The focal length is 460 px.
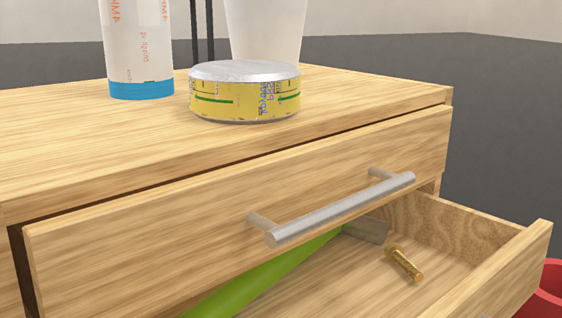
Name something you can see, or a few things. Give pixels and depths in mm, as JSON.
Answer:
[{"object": "bolt", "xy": [397, 256], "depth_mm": 449}, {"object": "hammer", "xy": [278, 269], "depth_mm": 415}, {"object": "can", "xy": [244, 91], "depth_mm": 313}]

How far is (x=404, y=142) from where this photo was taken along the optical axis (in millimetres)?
402

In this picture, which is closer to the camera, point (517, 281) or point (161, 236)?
point (161, 236)

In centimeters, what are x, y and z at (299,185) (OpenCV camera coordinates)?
(1.3, 1.8, 32.1)

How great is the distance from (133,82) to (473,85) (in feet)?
5.793

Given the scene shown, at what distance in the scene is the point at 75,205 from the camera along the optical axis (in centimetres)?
22.9

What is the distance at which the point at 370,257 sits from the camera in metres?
0.470

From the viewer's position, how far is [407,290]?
1.373ft

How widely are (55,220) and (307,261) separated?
287mm

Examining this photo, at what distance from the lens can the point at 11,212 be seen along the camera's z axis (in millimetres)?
209

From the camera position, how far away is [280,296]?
409mm

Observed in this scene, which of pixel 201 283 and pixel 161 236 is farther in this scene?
pixel 201 283

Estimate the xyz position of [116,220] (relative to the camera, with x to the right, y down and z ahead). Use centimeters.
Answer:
(-8.3, 3.1, 23.3)

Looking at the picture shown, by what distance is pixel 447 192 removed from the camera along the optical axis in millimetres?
869

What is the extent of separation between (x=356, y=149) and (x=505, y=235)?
0.181 meters

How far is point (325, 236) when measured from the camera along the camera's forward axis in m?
0.477

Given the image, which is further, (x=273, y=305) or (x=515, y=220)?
(x=515, y=220)

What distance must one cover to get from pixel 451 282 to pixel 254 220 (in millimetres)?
238
